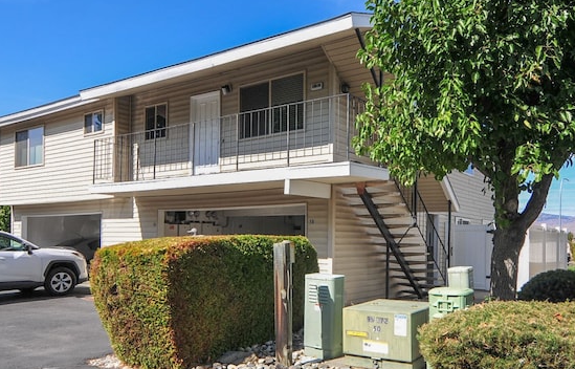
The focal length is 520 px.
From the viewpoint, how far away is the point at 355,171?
930cm

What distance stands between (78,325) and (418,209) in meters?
9.09

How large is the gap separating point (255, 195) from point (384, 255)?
3319mm

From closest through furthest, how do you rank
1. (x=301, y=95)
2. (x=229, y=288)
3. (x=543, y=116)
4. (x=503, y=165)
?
(x=543, y=116) → (x=503, y=165) → (x=229, y=288) → (x=301, y=95)

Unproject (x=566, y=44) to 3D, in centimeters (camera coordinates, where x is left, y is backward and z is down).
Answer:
(-257, -471, -129)

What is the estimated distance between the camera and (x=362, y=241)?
450 inches

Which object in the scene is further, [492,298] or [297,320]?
[297,320]

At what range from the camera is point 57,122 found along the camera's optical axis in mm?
16413

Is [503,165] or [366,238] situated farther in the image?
[366,238]

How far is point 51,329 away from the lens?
9194 millimetres

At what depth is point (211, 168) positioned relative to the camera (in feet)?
41.4

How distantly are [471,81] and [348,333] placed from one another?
10.9ft

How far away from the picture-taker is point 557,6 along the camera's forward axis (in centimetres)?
443

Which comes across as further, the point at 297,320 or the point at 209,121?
the point at 209,121

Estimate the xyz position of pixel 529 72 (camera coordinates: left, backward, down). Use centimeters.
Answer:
(-210, -446, -97)

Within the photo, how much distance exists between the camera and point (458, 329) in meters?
4.20

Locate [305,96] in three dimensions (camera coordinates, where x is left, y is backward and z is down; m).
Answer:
(-0.38, -11.03, -1.86)

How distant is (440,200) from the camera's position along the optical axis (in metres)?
14.2

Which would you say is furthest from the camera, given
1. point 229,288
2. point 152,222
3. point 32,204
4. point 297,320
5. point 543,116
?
point 32,204

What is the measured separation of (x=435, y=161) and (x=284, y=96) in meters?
6.36

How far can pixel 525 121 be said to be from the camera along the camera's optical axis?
4.58m

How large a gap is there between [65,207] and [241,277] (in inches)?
452

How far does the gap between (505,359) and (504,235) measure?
2229mm
